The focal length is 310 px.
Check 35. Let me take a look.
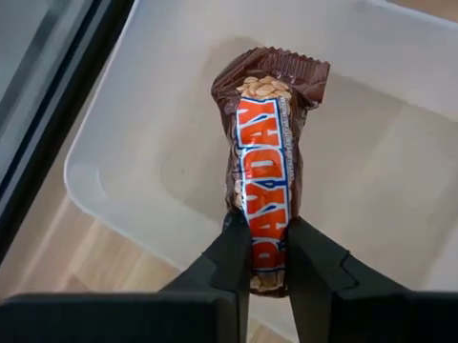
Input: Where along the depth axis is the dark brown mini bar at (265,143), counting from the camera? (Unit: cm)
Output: ~9.6 centimetres
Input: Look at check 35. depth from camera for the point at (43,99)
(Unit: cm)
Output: ~21.7 centimetres
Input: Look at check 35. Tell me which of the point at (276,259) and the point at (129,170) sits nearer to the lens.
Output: the point at (276,259)
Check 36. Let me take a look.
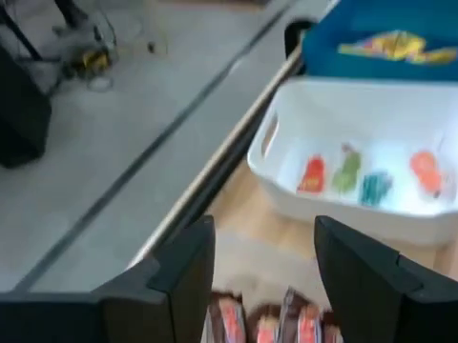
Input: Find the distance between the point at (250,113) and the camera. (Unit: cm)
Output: ~44.1 centimetres
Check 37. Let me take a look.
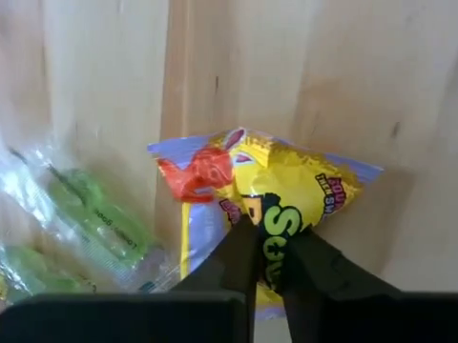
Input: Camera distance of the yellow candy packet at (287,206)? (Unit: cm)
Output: ~8.8 centimetres
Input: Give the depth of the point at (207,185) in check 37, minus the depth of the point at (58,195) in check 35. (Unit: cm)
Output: -12.9 centimetres
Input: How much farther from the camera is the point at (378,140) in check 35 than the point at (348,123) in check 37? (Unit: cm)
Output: 6.7 centimetres
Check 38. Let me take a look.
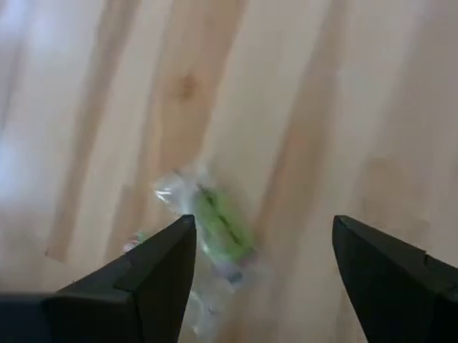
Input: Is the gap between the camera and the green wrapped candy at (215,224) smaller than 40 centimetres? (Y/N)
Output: Y
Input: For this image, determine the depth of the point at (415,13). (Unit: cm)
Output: ~15.8 centimetres
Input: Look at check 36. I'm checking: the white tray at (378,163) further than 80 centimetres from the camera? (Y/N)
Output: N
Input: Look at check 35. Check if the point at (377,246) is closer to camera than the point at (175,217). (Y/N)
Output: Y
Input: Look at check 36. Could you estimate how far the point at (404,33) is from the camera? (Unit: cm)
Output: ~49.1 centimetres
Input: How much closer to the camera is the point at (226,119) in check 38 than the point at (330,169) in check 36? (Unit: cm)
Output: 16.7 centimetres
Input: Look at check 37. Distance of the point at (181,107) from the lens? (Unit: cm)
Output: ~11.0 centimetres
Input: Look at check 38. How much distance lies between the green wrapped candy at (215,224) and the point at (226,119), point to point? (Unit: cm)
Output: ~6.5 centimetres
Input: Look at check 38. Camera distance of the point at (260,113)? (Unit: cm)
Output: ~18.0 centimetres
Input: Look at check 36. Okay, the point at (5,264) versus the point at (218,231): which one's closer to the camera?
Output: the point at (218,231)
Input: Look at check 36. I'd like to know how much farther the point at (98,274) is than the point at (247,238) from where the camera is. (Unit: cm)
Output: ~104.4 centimetres
